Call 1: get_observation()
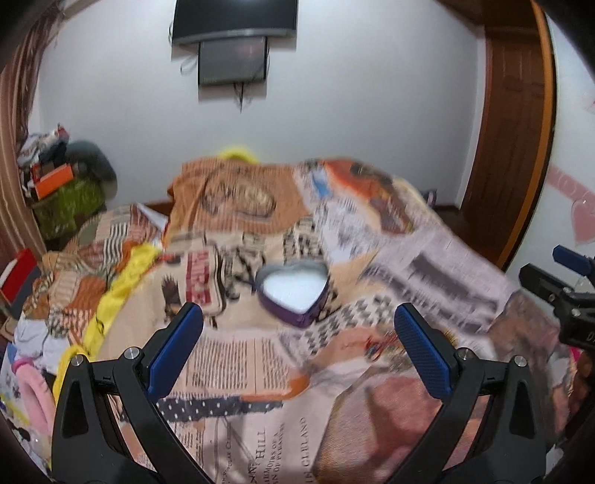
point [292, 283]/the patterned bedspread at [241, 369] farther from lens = Point [292, 283]
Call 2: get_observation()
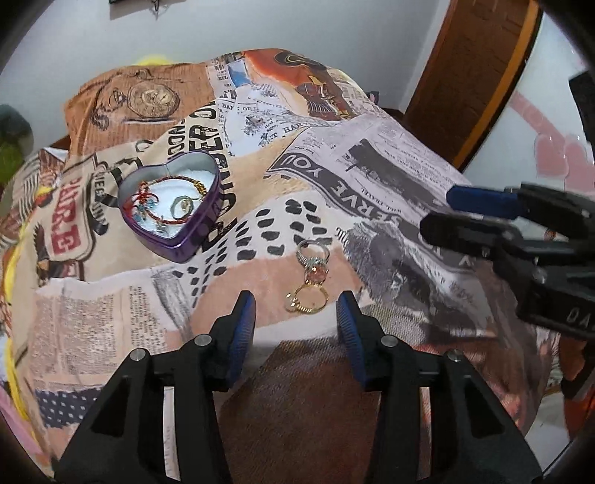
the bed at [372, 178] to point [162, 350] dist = 228 mm
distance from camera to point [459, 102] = 1191 mm
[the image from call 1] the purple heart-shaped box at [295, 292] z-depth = 288 mm
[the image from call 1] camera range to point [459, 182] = 1772 mm
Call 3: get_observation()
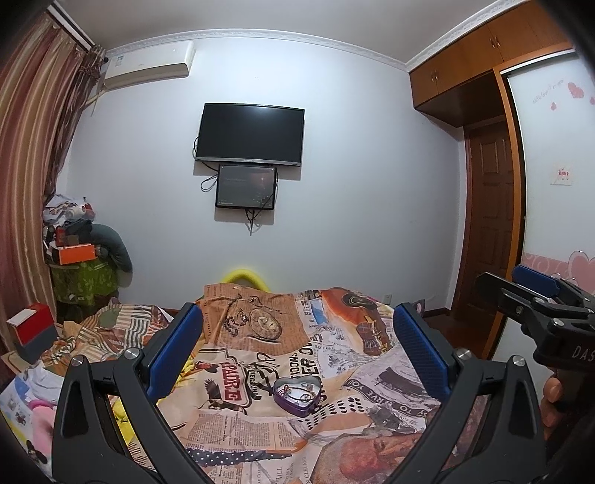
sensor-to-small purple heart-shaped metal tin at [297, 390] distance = 391 mm
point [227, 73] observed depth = 1344 mm
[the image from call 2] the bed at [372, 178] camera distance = 209 mm
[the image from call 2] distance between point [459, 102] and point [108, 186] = 2035 mm
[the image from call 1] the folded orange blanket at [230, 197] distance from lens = 568 mm
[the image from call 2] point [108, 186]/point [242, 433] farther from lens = Point [108, 186]
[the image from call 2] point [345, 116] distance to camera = 359 mm
